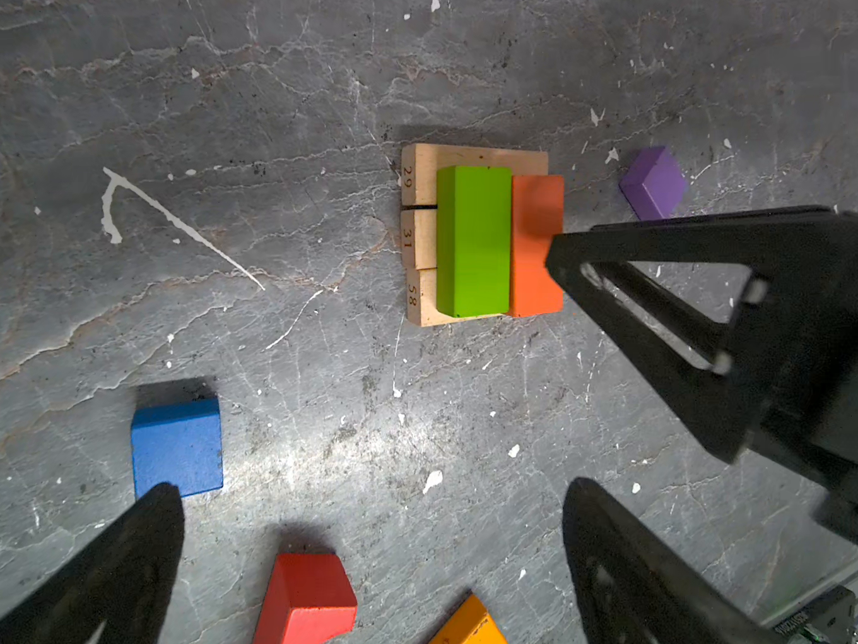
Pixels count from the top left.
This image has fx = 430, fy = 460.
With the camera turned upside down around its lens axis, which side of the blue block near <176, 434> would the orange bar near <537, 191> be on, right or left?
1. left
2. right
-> 1
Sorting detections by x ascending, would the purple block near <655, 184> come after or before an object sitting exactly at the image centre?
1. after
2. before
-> 1
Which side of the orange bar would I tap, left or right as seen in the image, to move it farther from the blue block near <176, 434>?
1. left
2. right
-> 1
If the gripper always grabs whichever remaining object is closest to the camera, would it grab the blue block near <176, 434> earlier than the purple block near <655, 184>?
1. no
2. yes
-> 2
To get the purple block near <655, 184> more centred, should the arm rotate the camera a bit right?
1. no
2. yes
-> 2
